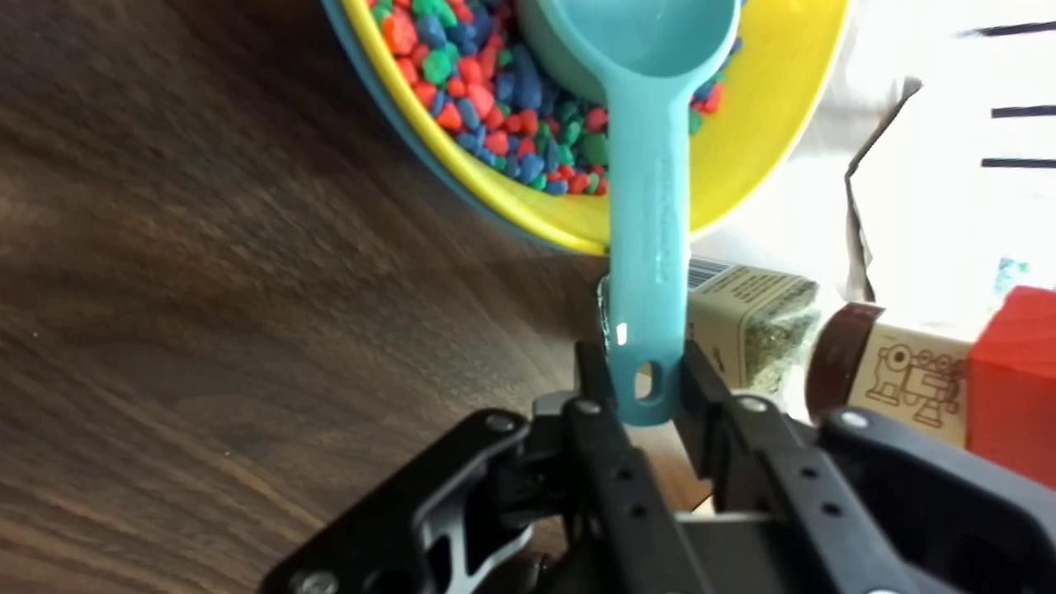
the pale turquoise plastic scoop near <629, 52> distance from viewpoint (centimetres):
15.8
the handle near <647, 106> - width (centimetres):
1.9
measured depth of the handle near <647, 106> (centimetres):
14.8
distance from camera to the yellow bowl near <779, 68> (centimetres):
21.1
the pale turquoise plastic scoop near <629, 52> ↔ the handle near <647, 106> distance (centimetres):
2.0
